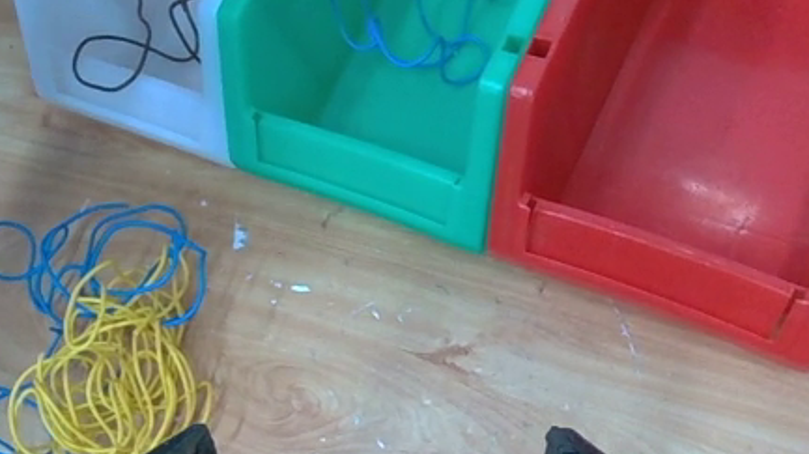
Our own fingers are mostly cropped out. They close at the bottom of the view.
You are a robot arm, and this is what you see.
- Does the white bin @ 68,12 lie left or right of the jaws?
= left
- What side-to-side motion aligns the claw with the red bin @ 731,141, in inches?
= right 5.2
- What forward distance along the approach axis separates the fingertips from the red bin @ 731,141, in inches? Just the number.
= 7.2
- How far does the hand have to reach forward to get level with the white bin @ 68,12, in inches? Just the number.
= 10.9
